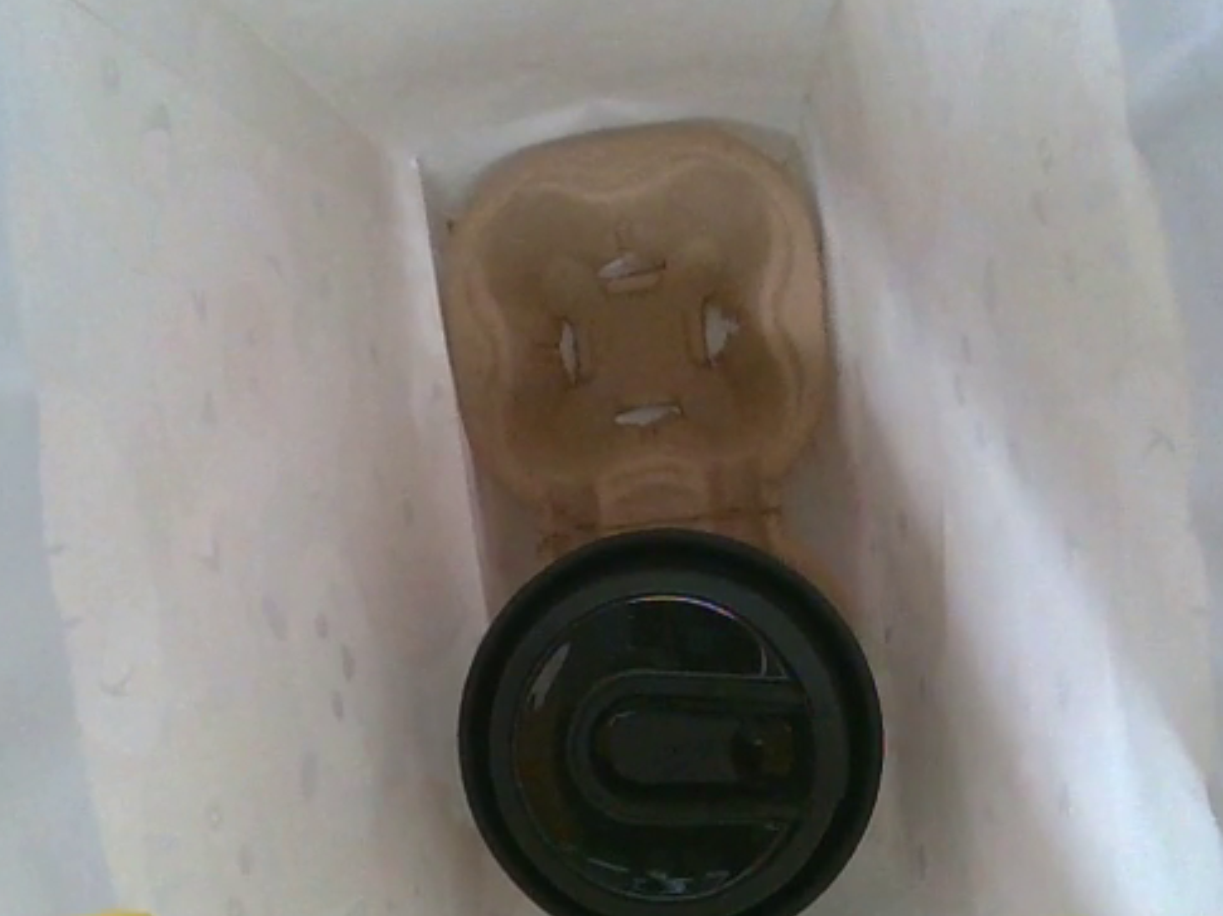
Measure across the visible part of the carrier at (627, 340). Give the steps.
Actual size: about 10.6 cm
Endpoints: (451, 352), (826, 327)
Size in the image = sqrt((826 - 451)^2 + (352 - 327)^2) = 376 px
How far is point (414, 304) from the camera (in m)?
0.27
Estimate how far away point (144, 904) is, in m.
0.13
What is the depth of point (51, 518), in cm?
11.8
